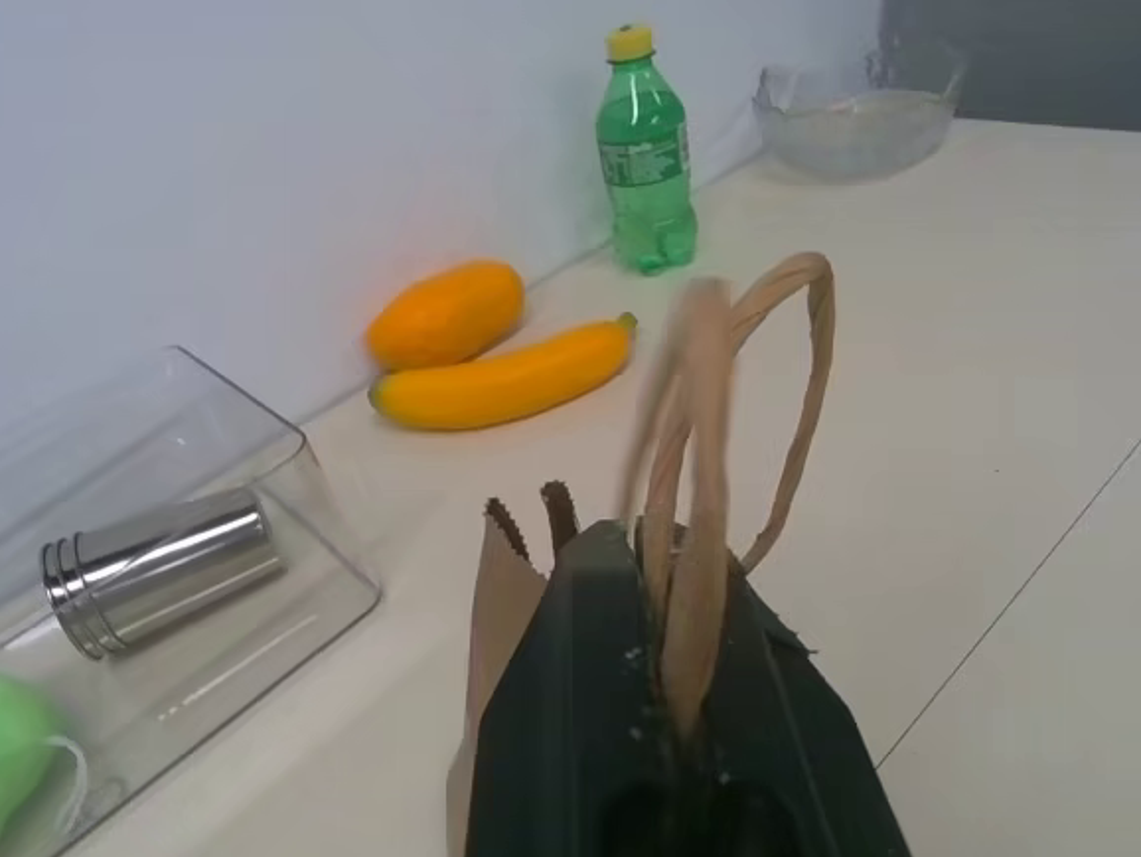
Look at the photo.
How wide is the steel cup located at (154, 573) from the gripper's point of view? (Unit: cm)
Around 5.1 cm
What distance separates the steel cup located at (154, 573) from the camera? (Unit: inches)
Around 13.9 in
